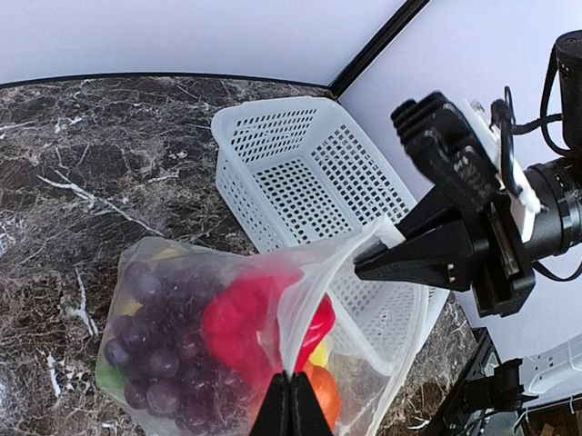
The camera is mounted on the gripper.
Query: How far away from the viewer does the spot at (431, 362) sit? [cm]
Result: 46.3 cm from the camera.
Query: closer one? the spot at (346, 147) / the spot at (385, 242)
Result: The spot at (385, 242), by the look of it.
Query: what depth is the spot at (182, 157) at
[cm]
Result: Maybe 40.2 cm.
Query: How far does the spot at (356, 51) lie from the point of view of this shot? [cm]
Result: 68.1 cm or so.
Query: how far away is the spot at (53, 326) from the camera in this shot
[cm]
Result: Depth: 22.8 cm.
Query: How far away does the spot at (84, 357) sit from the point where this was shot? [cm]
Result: It's roughly 23.1 cm from the lens.
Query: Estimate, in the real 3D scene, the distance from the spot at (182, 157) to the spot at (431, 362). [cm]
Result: Around 52.1 cm.
